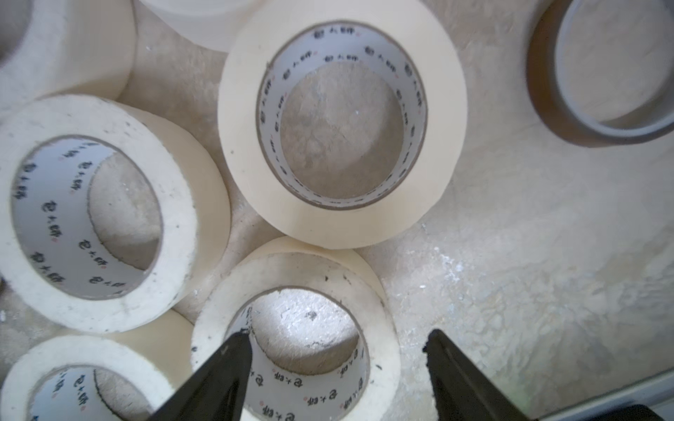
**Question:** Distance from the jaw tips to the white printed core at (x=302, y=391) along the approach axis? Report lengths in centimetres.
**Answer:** Approximately 3 centimetres.

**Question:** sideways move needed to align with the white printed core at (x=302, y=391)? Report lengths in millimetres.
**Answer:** 22 millimetres left.

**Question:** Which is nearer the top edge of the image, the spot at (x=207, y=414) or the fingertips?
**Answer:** The fingertips.

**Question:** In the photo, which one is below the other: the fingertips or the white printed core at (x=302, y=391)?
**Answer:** The white printed core at (x=302, y=391).

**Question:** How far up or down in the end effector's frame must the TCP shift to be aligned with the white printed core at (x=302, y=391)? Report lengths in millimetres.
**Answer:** 82 millimetres down.

